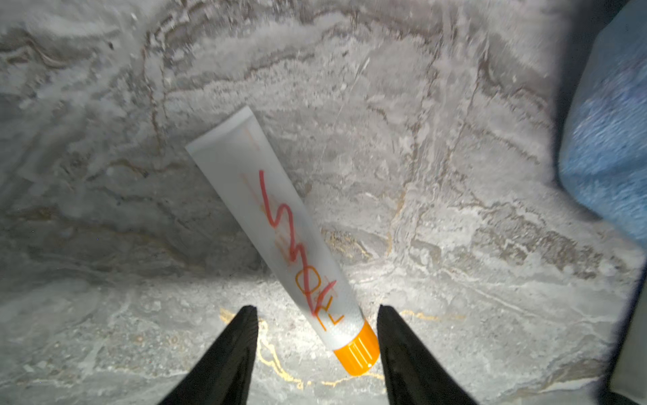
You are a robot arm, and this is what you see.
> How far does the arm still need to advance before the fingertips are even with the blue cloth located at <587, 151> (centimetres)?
10.2 cm
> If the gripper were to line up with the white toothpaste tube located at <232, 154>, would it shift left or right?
left
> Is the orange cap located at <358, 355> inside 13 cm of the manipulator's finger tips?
yes
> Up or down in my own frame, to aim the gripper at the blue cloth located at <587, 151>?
up
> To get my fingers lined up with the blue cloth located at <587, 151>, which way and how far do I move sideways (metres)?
right 0.200 m
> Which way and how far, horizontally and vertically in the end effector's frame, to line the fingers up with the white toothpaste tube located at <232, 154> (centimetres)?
left 6.2 cm and up 4.0 cm
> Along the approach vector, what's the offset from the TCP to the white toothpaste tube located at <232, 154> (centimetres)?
9.3 cm
